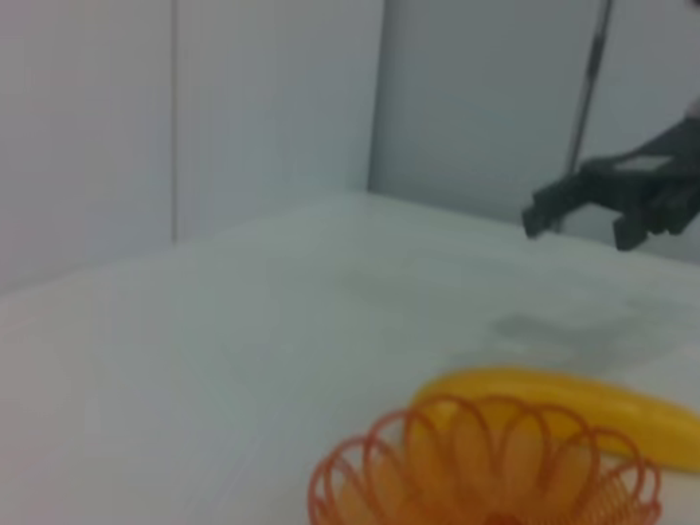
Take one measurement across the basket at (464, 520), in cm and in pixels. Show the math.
True size ~ 12.9 cm
Opposite edges: (311, 520), (656, 520)
Size in the image = 656 - 311 = 345 px
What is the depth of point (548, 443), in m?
0.383
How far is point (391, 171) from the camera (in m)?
1.042
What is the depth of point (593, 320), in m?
0.658
